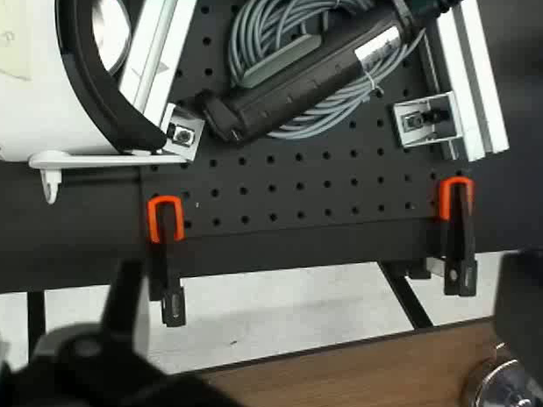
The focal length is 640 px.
1. I'm trying to figure out how much farther back the spot at pixel column 153, row 355 is than the spot at pixel column 444, row 42. Any idea? (Unit: cm) No need to be exact.
79
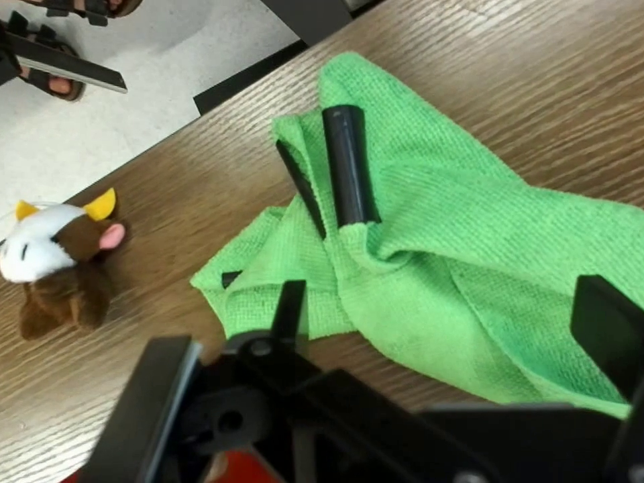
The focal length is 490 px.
2. I'm trying to figure out how much farther back the spot at pixel column 587, row 109 is than the spot at pixel column 121, row 462. Any idea? (Unit: cm) No need to be exact.
14
